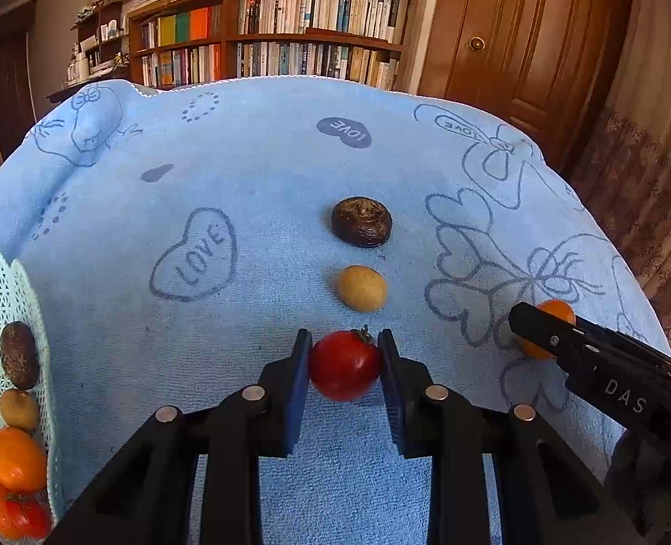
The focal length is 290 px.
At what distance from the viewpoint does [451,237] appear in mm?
216

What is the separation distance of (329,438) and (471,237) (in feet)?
0.605

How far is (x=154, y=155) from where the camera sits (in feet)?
0.819

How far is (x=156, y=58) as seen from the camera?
1121 millimetres

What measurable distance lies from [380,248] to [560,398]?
167 mm

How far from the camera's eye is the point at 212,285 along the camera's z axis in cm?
16.4

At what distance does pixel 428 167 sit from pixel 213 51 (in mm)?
1425

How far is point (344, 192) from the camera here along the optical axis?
23.5cm

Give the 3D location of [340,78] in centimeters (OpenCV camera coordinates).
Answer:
(1.5, -79.9, 101.1)

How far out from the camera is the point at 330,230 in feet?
0.675

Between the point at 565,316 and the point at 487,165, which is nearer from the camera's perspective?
the point at 565,316

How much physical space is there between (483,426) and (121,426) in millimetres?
155

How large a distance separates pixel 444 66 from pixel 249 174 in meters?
1.212

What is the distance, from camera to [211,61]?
108.4 centimetres

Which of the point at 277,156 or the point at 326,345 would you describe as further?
the point at 277,156

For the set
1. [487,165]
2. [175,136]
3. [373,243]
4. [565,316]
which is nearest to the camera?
[565,316]

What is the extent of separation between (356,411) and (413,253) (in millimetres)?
117

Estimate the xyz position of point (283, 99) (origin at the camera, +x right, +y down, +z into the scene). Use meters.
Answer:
(-0.073, -0.239, 0.347)

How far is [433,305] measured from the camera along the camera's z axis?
0.572ft

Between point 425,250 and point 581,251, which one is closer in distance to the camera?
point 425,250

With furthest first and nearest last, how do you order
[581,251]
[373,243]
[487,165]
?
[487,165] → [581,251] → [373,243]

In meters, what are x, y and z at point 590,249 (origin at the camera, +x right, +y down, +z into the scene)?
(0.297, -0.024, 0.243)

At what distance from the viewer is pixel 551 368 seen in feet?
0.489
